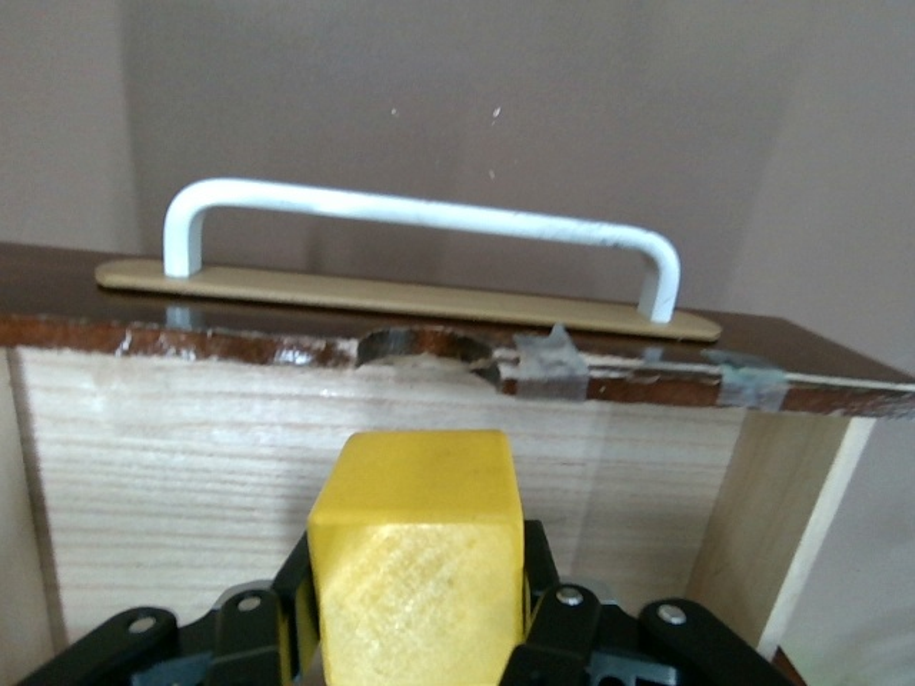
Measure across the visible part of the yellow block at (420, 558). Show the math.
Real size ≈ 4.9 cm
Edges: (310, 558), (523, 558)
Size in the image = 523 - 310 = 213 px
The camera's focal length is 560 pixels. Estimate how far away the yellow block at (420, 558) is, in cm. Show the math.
Depth = focal length × real size / size in the image = 560 × 4.9 / 213 = 12.9 cm
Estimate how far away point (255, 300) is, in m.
0.163
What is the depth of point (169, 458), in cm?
22.0
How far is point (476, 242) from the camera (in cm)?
32.5
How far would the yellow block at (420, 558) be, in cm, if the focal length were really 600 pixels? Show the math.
Depth = focal length × real size / size in the image = 600 × 4.9 / 213 = 13.8 cm
